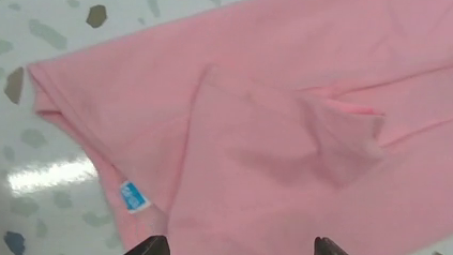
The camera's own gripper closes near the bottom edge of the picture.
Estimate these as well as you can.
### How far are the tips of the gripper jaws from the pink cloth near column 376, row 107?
25 cm.

